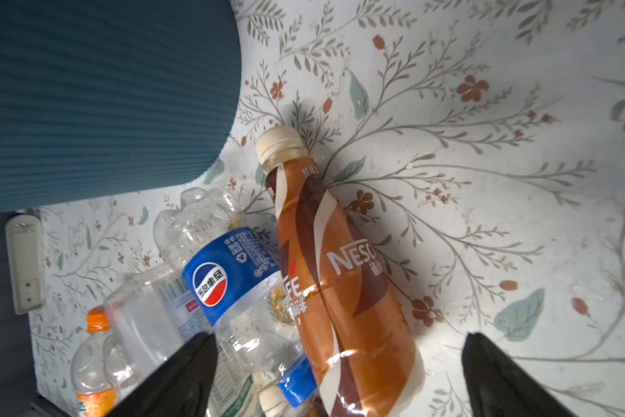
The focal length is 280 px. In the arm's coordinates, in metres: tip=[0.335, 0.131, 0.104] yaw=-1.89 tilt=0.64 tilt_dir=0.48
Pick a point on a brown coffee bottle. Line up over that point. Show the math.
Brown coffee bottle: pixel (364, 354)
Where the gripper would land: (394, 282)
Error right in the picture ≈ -0.006 m
Error up in the picture ≈ -0.024 m
Picture right, in the arm's axes = (cos(yaw), sin(yaw)) = (cos(-1.89), sin(-1.89)) = (-0.314, -0.949)
Picture up, in the arm's axes = (-sin(yaw), cos(yaw)) = (0.949, -0.314)
Move = error right × picture right + error up × picture up = -0.006 × (-0.314, -0.949) + (-0.024) × (0.949, -0.314) = (-0.021, 0.013) m
Target = tip + move = (0.335, 0.131) + (-0.021, 0.013) = (0.314, 0.144) m
Length of the move = √((-0.021)² + 0.013²) = 0.025 m
Lined up to begin with (within 0.02 m)? 0.025 ≥ 0.02, so no
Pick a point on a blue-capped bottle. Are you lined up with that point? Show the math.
Blue-capped bottle: pixel (232, 275)
Where the gripper would land: (394, 282)
Error right in the picture ≈ -0.103 m
Error up in the picture ≈ -0.006 m, after correcting for the viewing angle (in raw pixels, the point is above the landing spot)
Picture right, in the arm's axes = (cos(yaw), sin(yaw)) = (cos(-1.89), sin(-1.89)) = (-0.314, -0.949)
Picture up, in the arm's axes = (-sin(yaw), cos(yaw)) = (0.949, -0.314)
Move = error right × picture right + error up × picture up = -0.103 × (-0.314, -0.949) + (-0.006) × (0.949, -0.314) = (0.027, 0.100) m
Target = tip + move = (0.335, 0.131) + (0.027, 0.100) = (0.362, 0.231) m
Length of the move = √(0.027² + 0.100²) = 0.104 m
Lined up (within 0.02 m)? 0.104 ≥ 0.02, so no
